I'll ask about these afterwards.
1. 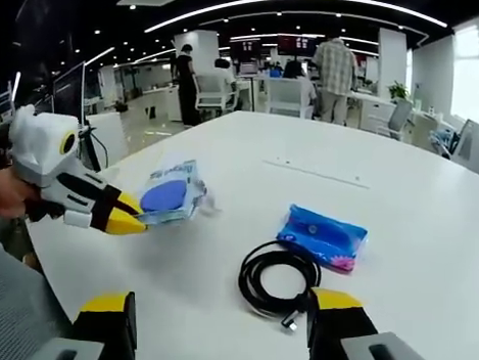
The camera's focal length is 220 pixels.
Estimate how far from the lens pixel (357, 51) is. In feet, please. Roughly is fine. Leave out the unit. 15
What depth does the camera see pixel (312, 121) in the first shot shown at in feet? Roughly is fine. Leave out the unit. 3
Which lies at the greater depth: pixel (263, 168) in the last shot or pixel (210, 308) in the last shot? pixel (263, 168) in the last shot
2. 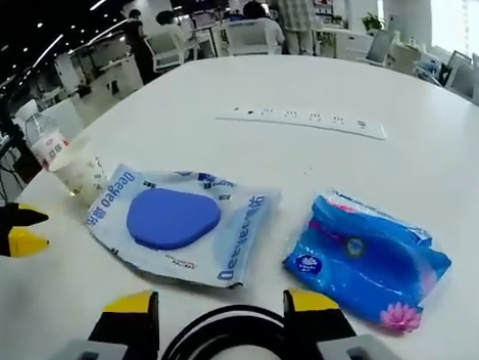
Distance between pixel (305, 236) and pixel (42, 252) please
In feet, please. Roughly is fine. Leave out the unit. 1
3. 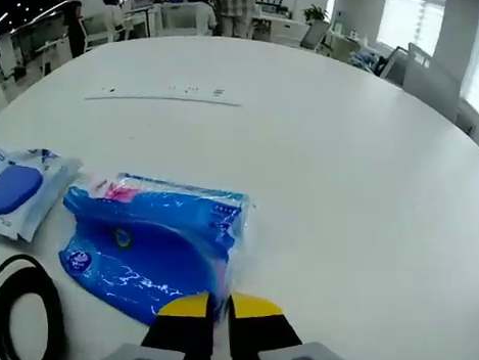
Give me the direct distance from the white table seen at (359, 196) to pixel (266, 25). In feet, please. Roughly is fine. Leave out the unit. 9
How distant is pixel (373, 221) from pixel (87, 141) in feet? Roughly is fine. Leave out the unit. 1
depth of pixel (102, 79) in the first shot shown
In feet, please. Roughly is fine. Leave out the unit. 15
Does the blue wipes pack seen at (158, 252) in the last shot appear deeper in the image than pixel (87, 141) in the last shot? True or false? false
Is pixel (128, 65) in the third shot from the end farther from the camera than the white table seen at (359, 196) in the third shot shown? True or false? true
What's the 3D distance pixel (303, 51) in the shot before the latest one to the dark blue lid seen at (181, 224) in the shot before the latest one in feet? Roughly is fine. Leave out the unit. 8
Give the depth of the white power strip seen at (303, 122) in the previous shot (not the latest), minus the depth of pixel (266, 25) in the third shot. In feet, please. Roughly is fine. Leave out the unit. -6
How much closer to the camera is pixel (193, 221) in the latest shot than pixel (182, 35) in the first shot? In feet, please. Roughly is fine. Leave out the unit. 16
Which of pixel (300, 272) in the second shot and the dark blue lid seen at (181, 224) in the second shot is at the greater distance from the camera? dark blue lid seen at (181, 224) in the second shot
